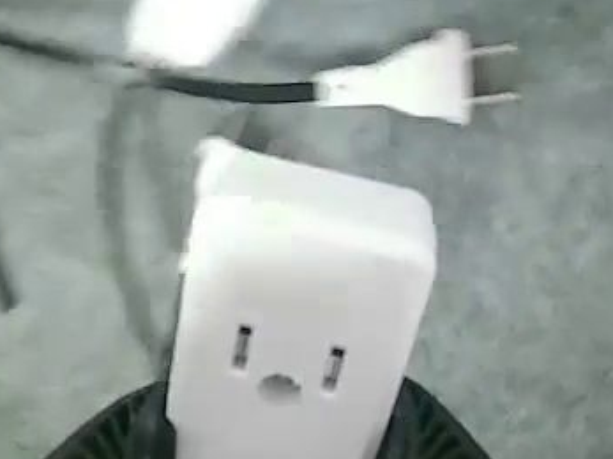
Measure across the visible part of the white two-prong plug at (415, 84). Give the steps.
True size ≈ 2.0 cm
Edges: (411, 116), (421, 39)
Size in the image = sqrt((421 - 411)^2 + (116 - 39)^2) = 78 px
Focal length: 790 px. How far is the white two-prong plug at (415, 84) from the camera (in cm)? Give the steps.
Distance from the camera = focal length * true size / size in the image = 790 * 2.0 / 78 = 20.3 cm
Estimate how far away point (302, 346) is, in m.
0.111
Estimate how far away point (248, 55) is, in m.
0.224
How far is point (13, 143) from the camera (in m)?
0.234
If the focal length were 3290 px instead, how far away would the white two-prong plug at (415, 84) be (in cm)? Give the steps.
Distance from the camera = focal length * true size / size in the image = 3290 * 2.0 / 78 = 84.4 cm
